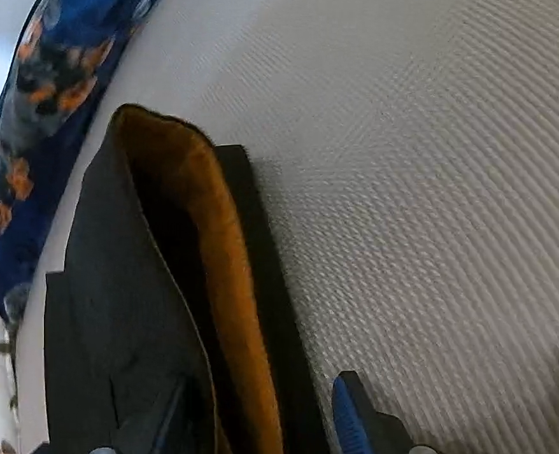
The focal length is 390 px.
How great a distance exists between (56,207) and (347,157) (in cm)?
58.5

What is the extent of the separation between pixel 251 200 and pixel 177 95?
145 millimetres

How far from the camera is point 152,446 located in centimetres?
7.2

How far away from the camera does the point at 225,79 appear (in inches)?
8.45

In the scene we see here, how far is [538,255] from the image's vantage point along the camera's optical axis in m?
0.08

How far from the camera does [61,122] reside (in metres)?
0.48

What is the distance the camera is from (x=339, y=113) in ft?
0.46

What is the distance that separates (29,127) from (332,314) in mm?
538

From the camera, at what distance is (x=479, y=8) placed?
103 mm

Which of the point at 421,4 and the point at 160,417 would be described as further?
the point at 421,4

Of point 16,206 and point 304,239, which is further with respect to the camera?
point 16,206

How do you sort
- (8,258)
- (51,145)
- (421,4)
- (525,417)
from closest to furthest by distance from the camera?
1. (525,417)
2. (421,4)
3. (51,145)
4. (8,258)

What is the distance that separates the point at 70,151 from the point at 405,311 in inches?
21.80

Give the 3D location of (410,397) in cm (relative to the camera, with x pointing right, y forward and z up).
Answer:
(3.6, 9.5, -4.5)

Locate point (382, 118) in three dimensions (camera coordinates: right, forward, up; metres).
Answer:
(0.035, 0.125, 0.037)

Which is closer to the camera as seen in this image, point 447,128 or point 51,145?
point 447,128

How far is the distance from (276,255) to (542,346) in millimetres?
99

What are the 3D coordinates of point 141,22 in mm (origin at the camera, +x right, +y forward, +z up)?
(-179, 453, 281)

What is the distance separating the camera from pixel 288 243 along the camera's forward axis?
14.6cm

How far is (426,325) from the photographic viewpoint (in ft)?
0.32

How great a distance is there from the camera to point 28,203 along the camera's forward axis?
54.7 centimetres

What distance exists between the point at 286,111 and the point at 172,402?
0.410 feet

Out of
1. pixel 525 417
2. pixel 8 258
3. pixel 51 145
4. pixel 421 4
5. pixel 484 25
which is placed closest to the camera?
pixel 525 417
